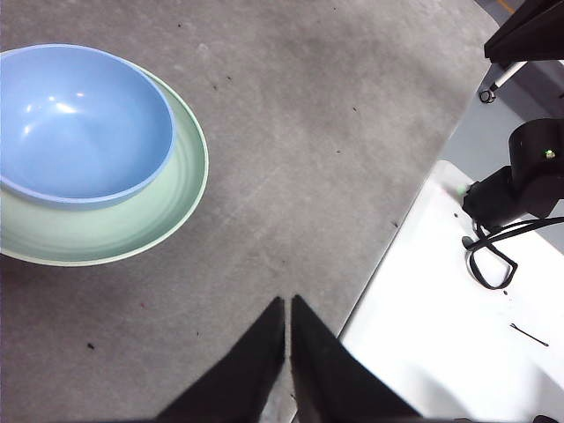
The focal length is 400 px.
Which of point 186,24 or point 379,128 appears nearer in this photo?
point 186,24

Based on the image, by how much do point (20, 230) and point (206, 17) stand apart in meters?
0.33

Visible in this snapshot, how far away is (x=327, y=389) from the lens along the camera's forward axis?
0.07m

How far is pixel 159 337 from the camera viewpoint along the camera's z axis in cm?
30.2

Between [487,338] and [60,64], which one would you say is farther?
[487,338]

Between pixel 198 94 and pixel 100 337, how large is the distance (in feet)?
0.82

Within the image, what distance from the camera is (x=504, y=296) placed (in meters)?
0.47

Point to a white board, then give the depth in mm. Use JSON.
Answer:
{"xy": [458, 335], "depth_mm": 421}

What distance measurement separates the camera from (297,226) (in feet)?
1.30

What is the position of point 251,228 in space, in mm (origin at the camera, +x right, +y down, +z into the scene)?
(-35, 16, 375)

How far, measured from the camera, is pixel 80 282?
296 millimetres

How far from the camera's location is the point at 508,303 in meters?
0.47

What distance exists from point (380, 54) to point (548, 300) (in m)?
0.40

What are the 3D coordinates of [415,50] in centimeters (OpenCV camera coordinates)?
(20.1, -25.7, 63.9)

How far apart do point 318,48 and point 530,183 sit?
1.010ft

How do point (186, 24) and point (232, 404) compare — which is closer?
point (232, 404)

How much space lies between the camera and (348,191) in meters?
0.45

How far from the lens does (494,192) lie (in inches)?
18.59
